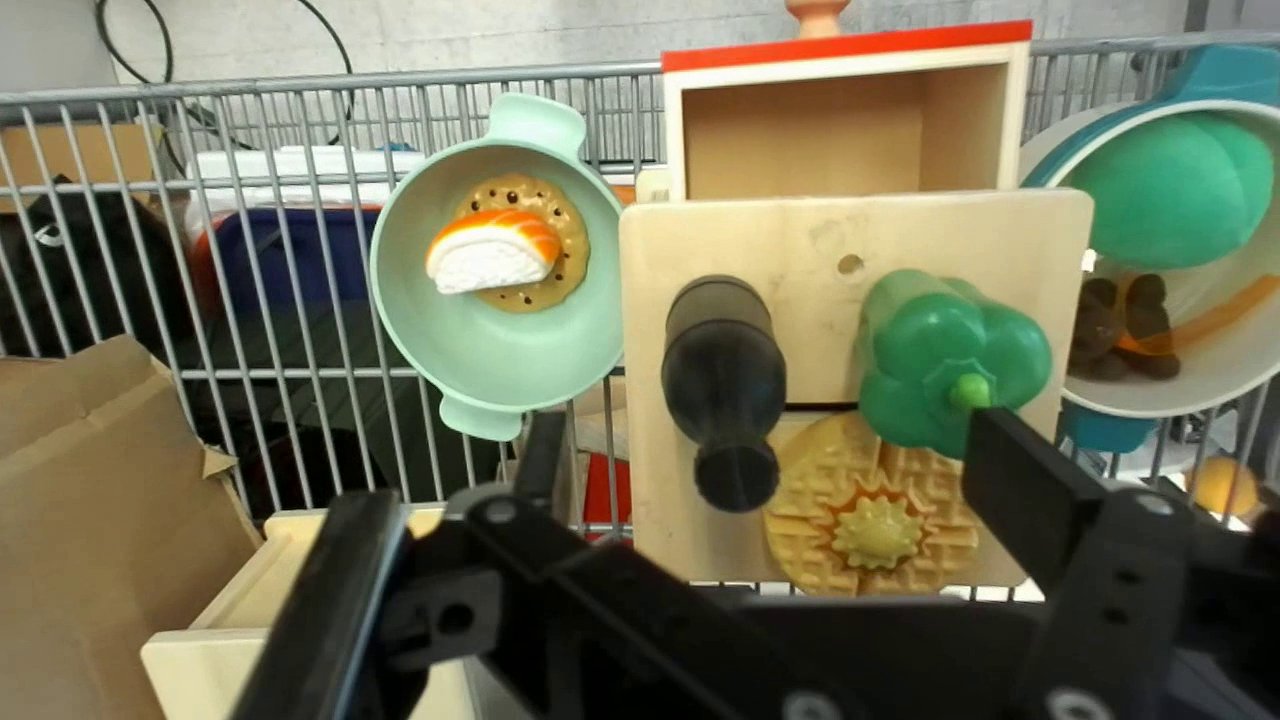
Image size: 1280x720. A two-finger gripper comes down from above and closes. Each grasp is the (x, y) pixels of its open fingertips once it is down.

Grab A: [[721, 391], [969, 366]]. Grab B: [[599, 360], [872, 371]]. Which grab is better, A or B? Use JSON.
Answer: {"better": "B", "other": "finger_hits_object"}

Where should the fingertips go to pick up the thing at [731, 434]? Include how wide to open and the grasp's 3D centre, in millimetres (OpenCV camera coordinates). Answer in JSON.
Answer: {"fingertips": [[618, 449], [850, 430]], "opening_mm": 57, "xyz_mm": [23, 20, 181]}

